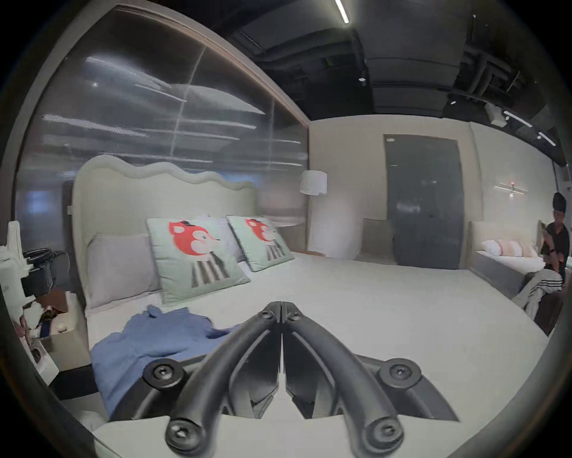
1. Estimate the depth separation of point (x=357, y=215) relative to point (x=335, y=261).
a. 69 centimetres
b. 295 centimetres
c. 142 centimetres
c
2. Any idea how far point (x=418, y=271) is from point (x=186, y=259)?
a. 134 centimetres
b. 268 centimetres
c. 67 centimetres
a
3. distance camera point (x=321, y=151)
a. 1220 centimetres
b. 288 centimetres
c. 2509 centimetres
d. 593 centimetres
b
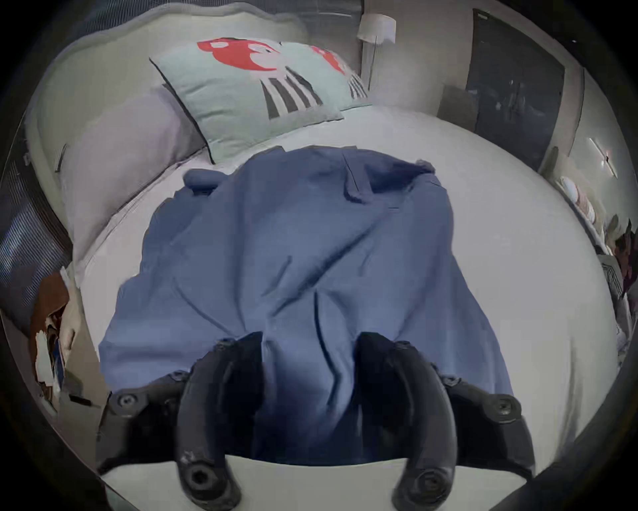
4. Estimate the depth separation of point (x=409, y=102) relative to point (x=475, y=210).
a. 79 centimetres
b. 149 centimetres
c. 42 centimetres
b
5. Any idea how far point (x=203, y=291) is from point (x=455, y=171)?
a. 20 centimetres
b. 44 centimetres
b
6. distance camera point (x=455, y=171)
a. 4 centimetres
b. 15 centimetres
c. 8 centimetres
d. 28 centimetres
d
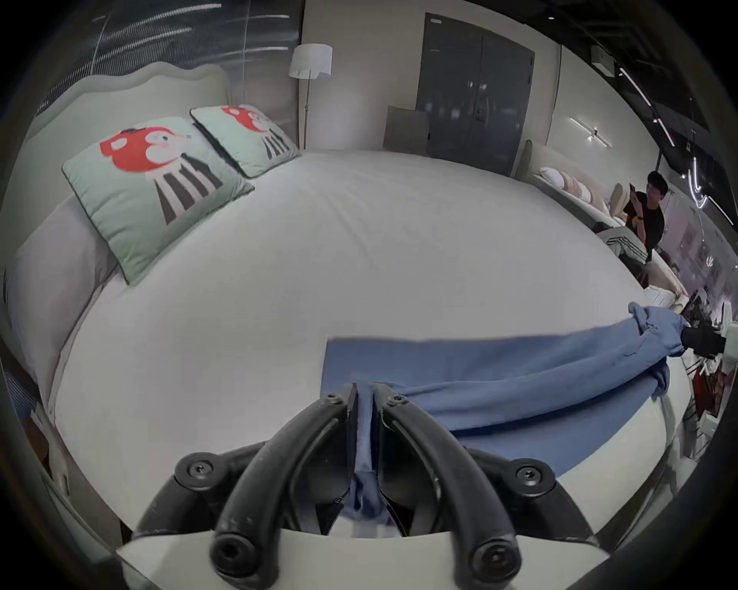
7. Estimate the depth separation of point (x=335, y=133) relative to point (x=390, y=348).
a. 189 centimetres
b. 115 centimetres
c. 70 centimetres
a
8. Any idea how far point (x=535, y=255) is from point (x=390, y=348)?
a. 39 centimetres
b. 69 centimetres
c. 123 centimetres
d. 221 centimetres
a
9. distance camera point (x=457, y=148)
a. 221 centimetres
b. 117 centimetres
a
